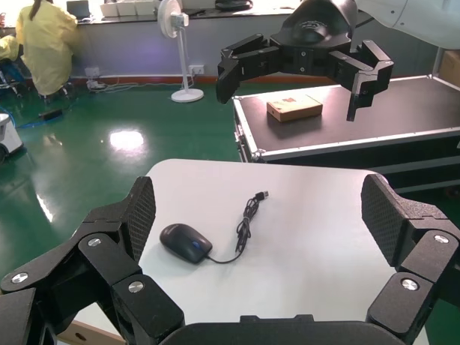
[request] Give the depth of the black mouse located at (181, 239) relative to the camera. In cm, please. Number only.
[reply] 63.7
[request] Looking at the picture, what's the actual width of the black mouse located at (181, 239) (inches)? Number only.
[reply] 2.2
